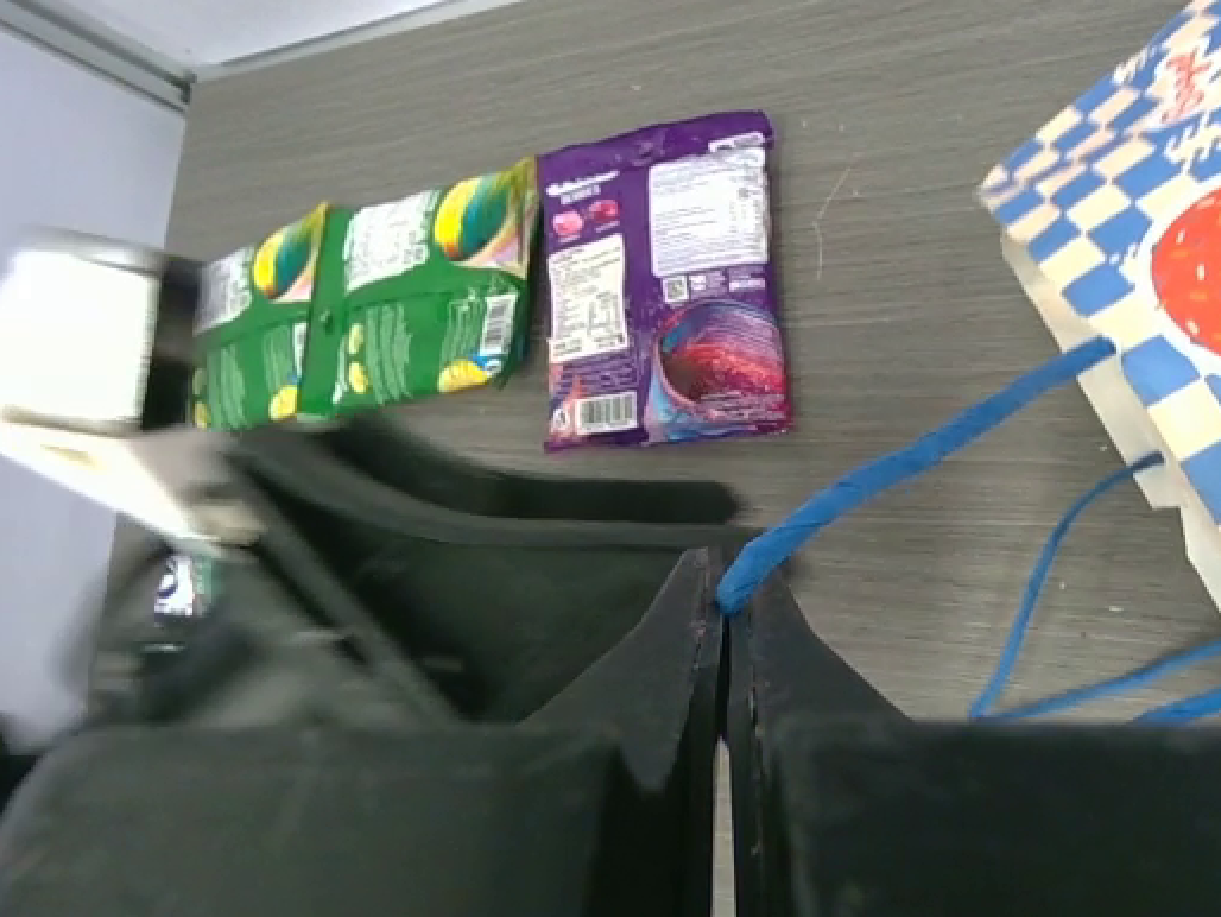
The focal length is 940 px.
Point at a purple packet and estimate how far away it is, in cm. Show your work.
Position in the image: (666, 350)
Edge pixels: (648, 130), (669, 440)
Span in the image = sqrt((669 - 648)^2 + (440 - 130)^2) = 311 px
Physical span ≈ 15.8 cm
Distance from the camera = focal length * physical span / span in the image = 940 * 15.8 / 311 = 47.8 cm
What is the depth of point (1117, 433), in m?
0.372
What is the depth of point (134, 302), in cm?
20.2
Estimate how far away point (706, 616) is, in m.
0.112
